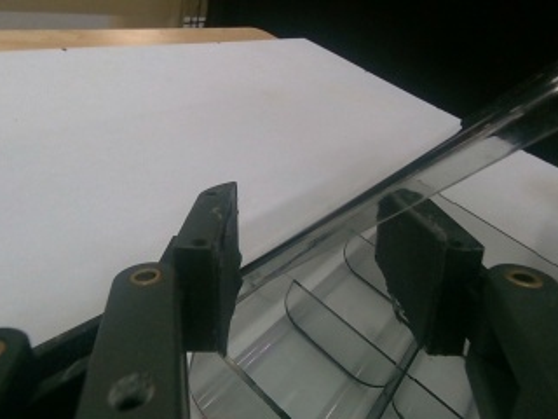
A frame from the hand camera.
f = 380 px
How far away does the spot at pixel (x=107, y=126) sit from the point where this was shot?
It's about 10.8 in away.
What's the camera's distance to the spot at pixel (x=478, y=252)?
I'd say 2.7 in.
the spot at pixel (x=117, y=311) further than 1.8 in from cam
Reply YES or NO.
YES.
